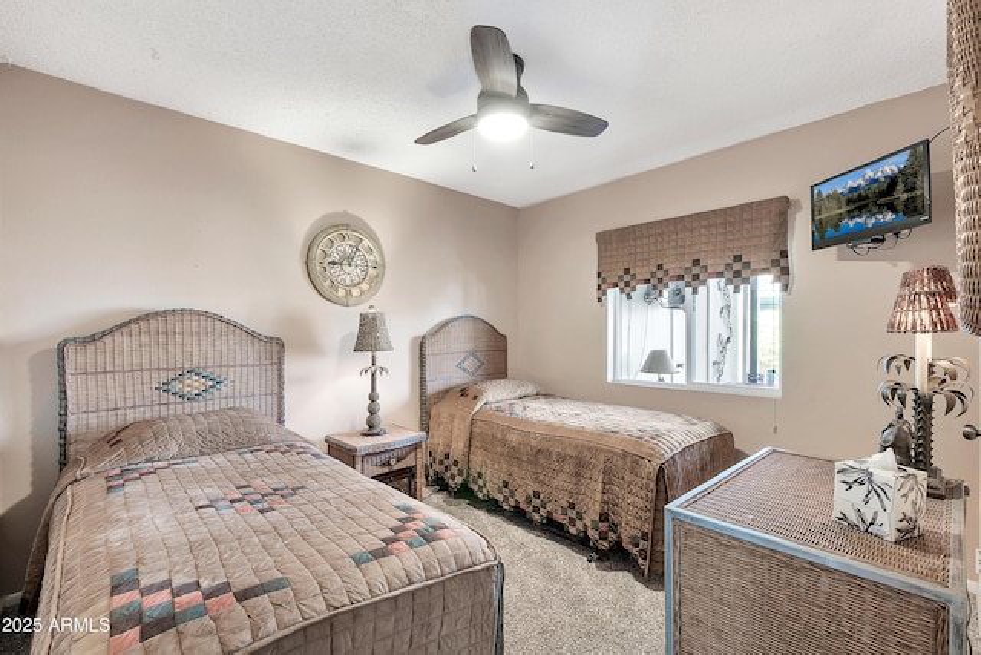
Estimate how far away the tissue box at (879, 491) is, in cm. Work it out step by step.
Edges: (832, 497), (926, 497)
Actual span: about 24.6 cm
Apparent span = 926 - 832 = 94 px
Focal length: about 440 px
Depth = focal length * actual span / apparent span = 440 * 24.6 / 94 = 115.1 cm
